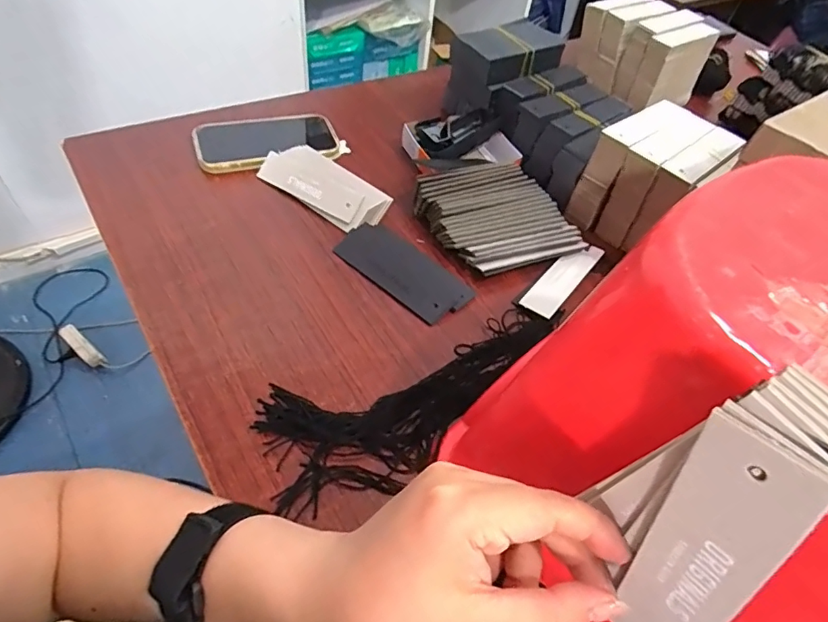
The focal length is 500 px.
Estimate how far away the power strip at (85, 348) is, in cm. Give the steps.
Edges: (64, 325), (103, 366)
Physical size across the line of sight: about 13.9 cm
Size in pixels = sqrt((103 - 64)^2 + (366 - 325)^2) = 57 px
Distance from the camera = focal length * physical size / size in pixels = 500 * 13.9 / 57 = 121.9 cm
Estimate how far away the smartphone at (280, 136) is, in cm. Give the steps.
Edges: (195, 152), (336, 134)
Physical size across the line of sight: about 16.5 cm
Size in pixels = sqrt((336 - 195)^2 + (152 - 134)^2) = 142 px
Distance from the camera = focal length * physical size / size in pixels = 500 * 16.5 / 142 = 58.1 cm
